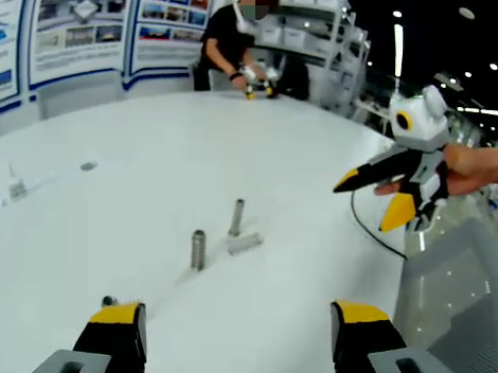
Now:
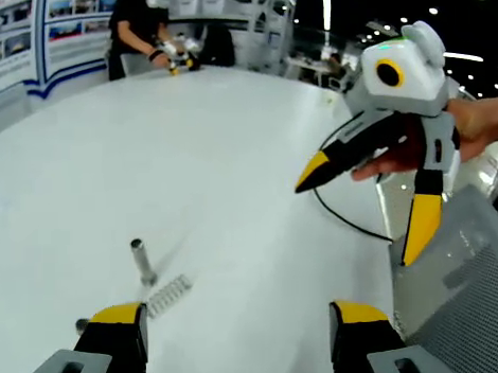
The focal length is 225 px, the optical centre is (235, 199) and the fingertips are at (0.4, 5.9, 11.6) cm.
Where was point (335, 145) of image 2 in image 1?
[365, 166]
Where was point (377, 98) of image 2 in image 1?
[397, 137]
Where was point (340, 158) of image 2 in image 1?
[366, 174]
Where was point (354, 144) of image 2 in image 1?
[378, 167]
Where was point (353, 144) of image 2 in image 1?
[377, 167]
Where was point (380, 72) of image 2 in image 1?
[398, 119]
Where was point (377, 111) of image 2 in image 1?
[398, 147]
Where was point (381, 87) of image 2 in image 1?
[399, 130]
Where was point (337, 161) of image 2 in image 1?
[364, 176]
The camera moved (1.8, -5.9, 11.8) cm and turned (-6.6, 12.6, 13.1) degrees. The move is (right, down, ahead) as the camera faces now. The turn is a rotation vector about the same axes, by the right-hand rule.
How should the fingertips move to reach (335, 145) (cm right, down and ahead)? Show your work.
Same point in image 1: (365, 166)
Lens distortion: too large to triangulate
Estimated depth ≈ 20.0 cm
Right of the camera ≈ 9.8 cm
Down from the camera ≈ -5.3 cm
From the fingertips = (right, down, depth) − fingertips = (9.8, -5.3, 20.0) − (0.4, 5.9, 11.6) = (9.4, -11.2, 8.4) cm
Between the fingers? no
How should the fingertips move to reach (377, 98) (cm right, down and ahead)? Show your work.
Same point in image 1: (397, 137)
Lens distortion: too large to triangulate
Estimated depth ≈ 16.2 cm
Right of the camera ≈ 13.2 cm
Down from the camera ≈ -9.4 cm
From the fingertips = (right, down, depth) − fingertips = (13.2, -9.4, 16.2) − (0.4, 5.9, 11.6) = (12.8, -15.3, 4.6) cm
Between the fingers? no
